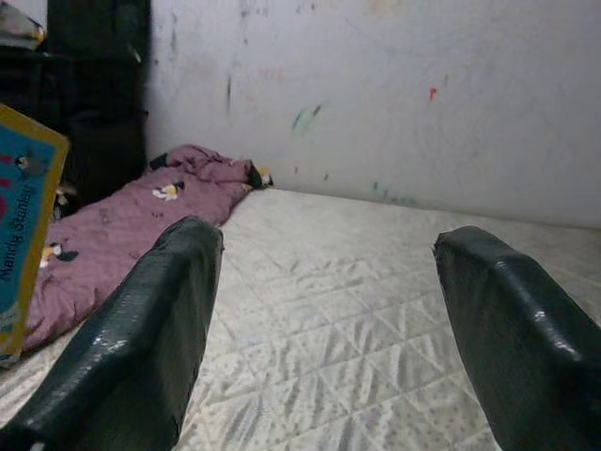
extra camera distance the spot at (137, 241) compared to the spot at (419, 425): 0.44 meters
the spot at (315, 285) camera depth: 0.87 meters
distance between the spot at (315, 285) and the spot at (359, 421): 0.36 meters
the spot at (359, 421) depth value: 0.54 meters
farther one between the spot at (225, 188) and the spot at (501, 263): the spot at (225, 188)
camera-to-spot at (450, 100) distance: 1.21 meters
